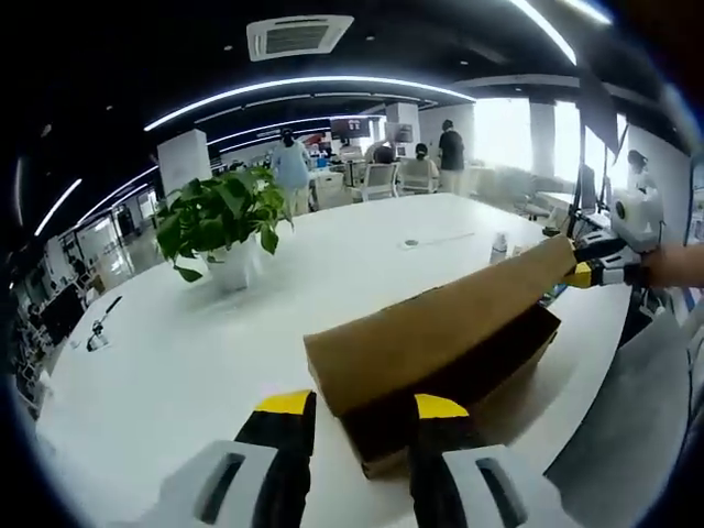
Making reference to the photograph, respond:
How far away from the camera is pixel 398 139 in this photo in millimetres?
3183

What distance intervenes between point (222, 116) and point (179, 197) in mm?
5512

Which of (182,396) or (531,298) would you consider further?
(182,396)

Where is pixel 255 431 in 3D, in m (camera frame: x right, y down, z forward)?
(-0.039, 0.053, 0.066)

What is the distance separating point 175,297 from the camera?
0.528m

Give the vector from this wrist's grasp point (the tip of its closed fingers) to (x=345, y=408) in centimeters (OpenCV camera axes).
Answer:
(-0.6, 1.1, -1.8)

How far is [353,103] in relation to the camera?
4.569 meters

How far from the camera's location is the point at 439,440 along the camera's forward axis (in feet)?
0.210

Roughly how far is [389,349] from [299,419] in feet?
0.200

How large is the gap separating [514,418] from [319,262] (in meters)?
0.548

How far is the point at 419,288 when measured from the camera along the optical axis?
1.527ft

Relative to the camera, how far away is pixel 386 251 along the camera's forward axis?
628 mm

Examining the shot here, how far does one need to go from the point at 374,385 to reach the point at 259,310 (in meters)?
0.402

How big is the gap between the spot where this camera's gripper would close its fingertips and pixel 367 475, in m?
0.142

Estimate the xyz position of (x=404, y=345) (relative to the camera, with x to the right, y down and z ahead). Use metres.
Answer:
(0.022, 0.032, 0.123)

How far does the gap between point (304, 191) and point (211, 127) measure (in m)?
4.354

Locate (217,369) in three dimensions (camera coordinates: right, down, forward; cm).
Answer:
(-24.6, 13.7, 31.8)

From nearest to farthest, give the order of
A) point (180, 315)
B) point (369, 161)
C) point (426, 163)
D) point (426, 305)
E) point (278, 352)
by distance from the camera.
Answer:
point (426, 305), point (278, 352), point (180, 315), point (369, 161), point (426, 163)

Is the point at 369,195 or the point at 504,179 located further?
the point at 504,179

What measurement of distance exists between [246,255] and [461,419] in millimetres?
540

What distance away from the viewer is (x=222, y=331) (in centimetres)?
39.7

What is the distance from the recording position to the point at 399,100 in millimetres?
4403

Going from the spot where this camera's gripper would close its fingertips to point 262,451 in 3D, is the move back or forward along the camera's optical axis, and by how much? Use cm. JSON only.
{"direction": "back", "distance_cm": 6.9}

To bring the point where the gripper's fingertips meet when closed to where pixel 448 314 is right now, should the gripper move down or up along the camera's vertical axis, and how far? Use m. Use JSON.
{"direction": "up", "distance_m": 0.034}

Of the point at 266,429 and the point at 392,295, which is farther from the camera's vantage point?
the point at 392,295

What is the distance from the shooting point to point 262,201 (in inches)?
18.62

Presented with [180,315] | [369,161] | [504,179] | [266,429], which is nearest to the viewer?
[266,429]
